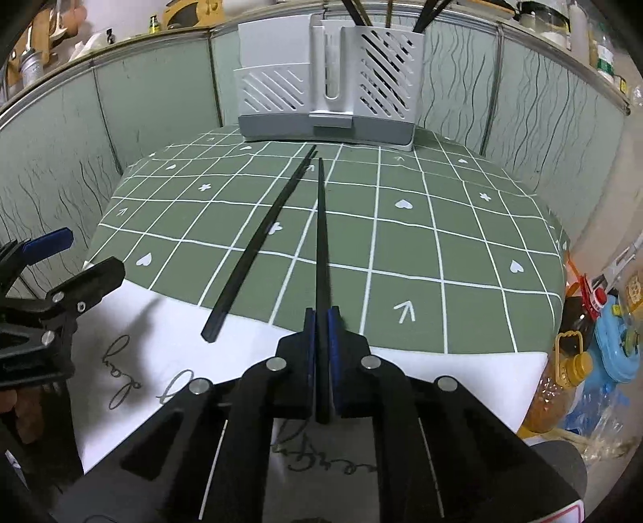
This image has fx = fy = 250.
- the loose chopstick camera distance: 6.5 inches
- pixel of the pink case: Pink case not visible
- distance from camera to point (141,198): 9.0 inches
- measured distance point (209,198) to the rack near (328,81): 7.9 inches
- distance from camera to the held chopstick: 6.6 inches
